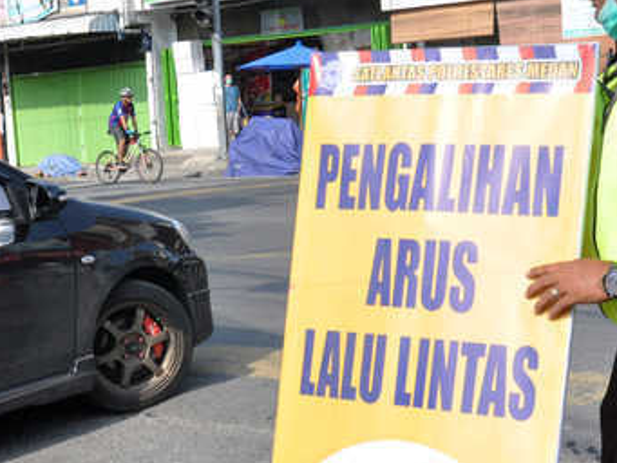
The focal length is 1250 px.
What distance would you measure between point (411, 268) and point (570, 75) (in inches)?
20.2

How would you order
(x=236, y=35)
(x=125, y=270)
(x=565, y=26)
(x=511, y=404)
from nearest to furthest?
(x=511, y=404) < (x=125, y=270) < (x=565, y=26) < (x=236, y=35)

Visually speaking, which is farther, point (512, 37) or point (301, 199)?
point (512, 37)

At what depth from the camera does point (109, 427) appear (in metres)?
5.91

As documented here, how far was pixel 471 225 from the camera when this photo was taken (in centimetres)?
263

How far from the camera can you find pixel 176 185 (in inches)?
911

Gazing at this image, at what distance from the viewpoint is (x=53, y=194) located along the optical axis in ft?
19.2

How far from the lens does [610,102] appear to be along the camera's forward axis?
2768mm

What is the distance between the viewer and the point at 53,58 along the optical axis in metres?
33.3

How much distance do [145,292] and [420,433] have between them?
3716 millimetres

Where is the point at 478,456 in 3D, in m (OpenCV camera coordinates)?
(0.35, 0.46, 2.57)

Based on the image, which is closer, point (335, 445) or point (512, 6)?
point (335, 445)

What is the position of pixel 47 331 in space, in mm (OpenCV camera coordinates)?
(-1190, 458, 5652)

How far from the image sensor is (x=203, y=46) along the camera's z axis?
101 ft

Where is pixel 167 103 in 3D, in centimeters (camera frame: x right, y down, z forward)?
(-352, -316, 3123)

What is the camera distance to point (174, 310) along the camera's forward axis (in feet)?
20.9

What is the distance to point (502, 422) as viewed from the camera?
101 inches

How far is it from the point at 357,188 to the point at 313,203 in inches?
4.6

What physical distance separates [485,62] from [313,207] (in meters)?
0.50

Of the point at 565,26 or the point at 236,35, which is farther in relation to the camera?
the point at 236,35

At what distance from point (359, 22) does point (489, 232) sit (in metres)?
26.1

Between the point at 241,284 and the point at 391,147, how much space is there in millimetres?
7393

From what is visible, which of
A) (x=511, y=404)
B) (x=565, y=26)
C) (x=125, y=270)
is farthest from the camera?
(x=565, y=26)
